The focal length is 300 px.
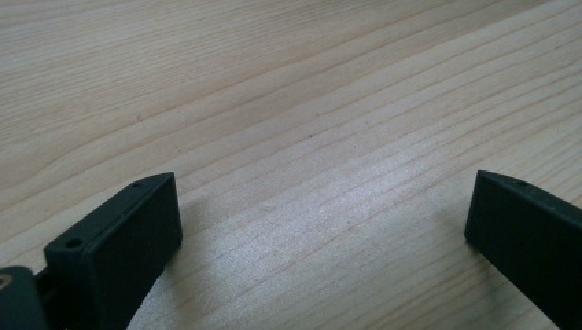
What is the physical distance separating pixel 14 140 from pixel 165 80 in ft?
0.24

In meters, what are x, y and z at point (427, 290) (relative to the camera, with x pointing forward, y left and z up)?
(0.116, -0.053, -0.049)

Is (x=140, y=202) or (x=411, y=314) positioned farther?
(x=411, y=314)

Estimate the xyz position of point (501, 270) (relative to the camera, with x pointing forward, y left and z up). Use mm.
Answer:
(87, -62, -31)

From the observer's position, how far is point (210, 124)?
0.478 feet

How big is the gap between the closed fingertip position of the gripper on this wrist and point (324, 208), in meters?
0.02

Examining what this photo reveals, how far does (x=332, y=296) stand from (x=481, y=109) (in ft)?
0.40

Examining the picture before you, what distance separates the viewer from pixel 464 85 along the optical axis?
0.16m

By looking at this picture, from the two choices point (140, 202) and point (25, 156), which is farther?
point (25, 156)

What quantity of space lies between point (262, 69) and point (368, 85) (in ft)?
0.19

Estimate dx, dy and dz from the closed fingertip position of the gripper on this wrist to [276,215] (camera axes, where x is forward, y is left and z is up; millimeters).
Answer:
(13, 16, -14)

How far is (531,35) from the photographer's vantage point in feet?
0.59

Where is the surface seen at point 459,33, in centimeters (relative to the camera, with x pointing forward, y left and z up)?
(17.9, -10.2, 7.9)

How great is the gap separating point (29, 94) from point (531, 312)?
0.23 metres

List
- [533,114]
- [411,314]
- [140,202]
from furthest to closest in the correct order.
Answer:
[533,114] → [411,314] → [140,202]

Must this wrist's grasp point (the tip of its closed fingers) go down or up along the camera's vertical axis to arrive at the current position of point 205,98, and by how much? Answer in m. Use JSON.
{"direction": "up", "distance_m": 0.042}

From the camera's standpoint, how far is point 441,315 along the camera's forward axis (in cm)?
11.2

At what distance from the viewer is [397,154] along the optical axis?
141 mm

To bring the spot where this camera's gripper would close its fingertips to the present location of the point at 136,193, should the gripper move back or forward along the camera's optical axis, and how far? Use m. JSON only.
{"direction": "back", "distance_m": 0.036}

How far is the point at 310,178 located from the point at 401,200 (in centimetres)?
4.1

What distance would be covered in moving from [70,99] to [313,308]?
6.02 inches

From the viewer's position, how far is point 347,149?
14.2cm

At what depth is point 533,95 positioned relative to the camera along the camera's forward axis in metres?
0.16

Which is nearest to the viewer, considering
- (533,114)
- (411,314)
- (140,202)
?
(140,202)

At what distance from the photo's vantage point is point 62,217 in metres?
0.12

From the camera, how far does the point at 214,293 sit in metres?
0.11

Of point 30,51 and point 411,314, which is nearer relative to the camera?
point 411,314
